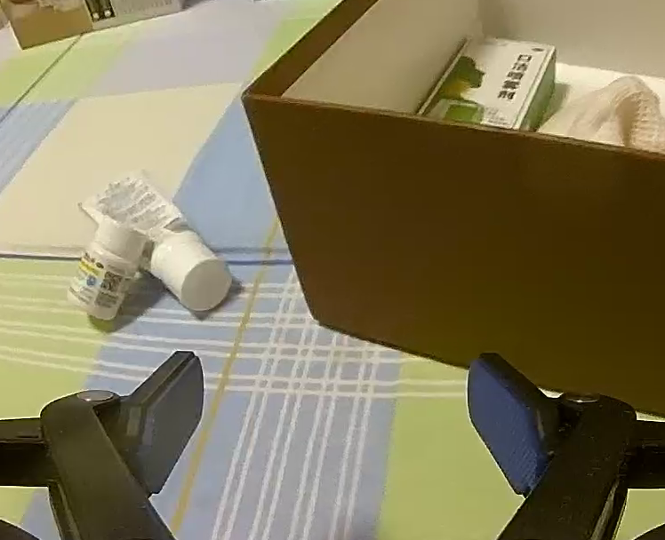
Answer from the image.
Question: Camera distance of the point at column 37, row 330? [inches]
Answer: 12.9 inches.

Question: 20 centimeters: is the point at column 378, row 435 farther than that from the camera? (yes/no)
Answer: Yes.

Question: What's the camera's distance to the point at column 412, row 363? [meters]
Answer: 0.275 meters.

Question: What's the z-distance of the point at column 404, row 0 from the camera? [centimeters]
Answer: 30.3 centimeters.

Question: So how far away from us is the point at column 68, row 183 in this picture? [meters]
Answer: 0.417 meters.

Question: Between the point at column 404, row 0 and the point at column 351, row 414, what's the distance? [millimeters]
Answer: 194 millimeters.

